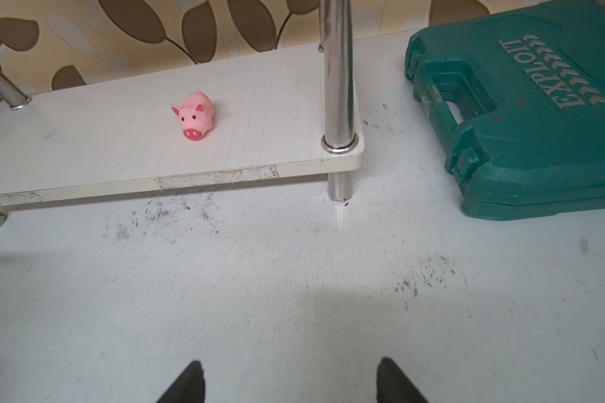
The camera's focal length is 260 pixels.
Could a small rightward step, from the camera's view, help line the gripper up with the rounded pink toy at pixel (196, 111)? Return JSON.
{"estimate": "no"}
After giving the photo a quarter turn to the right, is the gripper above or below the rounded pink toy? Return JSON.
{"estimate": "below"}
